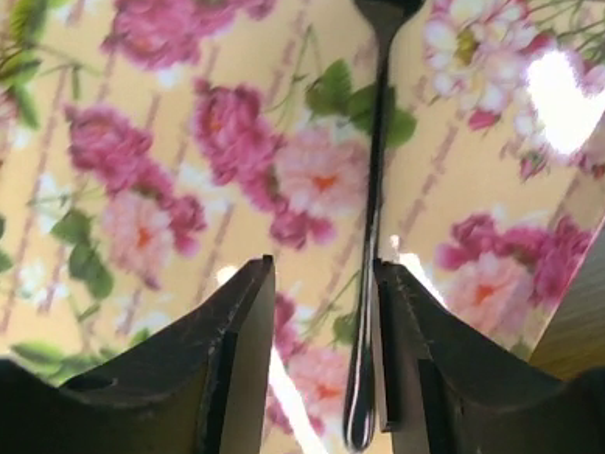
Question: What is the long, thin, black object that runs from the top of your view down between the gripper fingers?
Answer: A utensil with a slim handle

Question: From the camera's point of view, is the point at (x=383, y=64) more than 110 millimeters away?
Answer: Yep

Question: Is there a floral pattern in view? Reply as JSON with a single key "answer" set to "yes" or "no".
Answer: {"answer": "yes"}

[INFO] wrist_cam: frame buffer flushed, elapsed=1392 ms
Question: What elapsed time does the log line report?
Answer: 1392 ms

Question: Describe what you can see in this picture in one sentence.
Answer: A slim black utensil lies on a shiny cream surface printed with pink flowers and green leaves, with dark gripper fingers at the bottom of the view.

